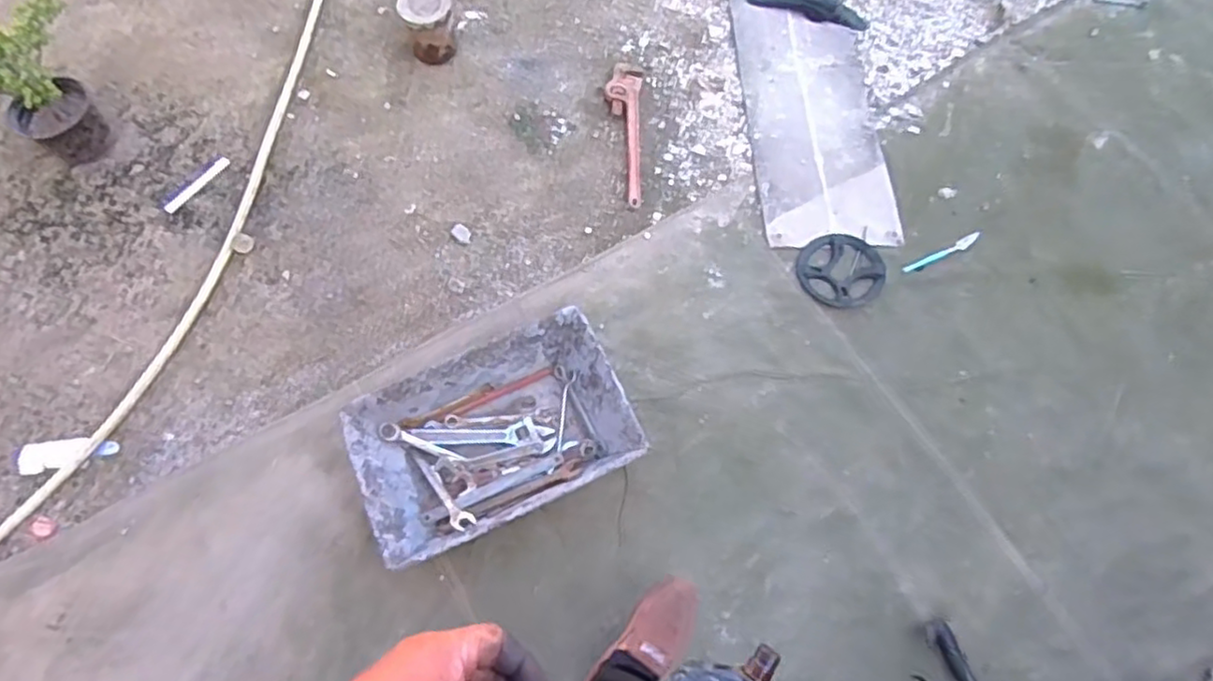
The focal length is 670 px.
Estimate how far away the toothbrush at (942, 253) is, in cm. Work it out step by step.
Edges: (902, 272), (980, 234)
Real size across the line of sight ≈ 18.7 cm
Size in pixels = √((980 - 902)² + (272 - 234)²) = 87 px
Distance from the camera = focal length × real size / size in pixels = 670 × 18.7 / 87 = 144.0 cm
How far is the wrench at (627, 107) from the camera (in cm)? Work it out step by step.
Edges: (631, 64), (630, 207)
Real size across the line of sight ≈ 32.8 cm
Size in pixels = √((631 - 630)² + (207 - 64)²) = 143 px
Distance from the camera = focal length × real size / size in pixels = 670 × 32.8 / 143 = 153.7 cm
